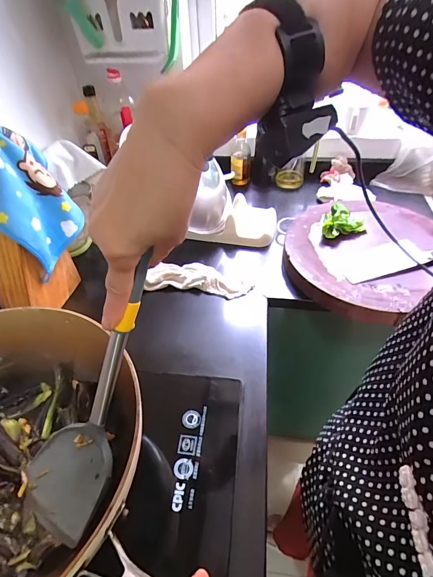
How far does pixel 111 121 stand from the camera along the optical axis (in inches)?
37.51

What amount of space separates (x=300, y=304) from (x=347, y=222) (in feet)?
0.709

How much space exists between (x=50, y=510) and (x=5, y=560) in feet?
0.168

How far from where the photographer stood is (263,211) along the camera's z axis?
83.2 cm

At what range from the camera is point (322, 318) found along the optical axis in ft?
2.459

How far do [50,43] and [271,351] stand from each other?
89.7cm

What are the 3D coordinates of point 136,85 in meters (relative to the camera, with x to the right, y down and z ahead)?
(-0.193, -0.490, 0.825)

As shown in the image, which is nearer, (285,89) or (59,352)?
(285,89)

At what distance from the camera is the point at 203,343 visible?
0.593m

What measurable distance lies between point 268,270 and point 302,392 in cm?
34.4

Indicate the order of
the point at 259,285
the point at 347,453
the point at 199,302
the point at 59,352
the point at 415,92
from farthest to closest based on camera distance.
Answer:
the point at 259,285
the point at 199,302
the point at 59,352
the point at 347,453
the point at 415,92

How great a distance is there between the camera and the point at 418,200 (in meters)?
0.874

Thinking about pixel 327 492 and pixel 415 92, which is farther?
pixel 327 492

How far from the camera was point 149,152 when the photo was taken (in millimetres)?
220

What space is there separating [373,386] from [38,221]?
1.765 feet

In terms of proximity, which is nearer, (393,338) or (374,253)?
(393,338)

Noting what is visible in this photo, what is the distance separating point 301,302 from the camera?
26.25 inches

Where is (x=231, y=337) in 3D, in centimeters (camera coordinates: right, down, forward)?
(2.7, 8.9, 60.1)

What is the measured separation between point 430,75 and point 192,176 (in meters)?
0.166

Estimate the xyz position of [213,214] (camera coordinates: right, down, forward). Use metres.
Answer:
(-0.006, -0.171, 0.786)

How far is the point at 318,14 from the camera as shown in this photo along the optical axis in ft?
0.741

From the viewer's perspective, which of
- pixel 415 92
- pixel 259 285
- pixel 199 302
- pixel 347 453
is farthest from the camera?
pixel 259 285

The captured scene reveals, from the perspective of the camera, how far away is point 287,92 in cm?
25.2
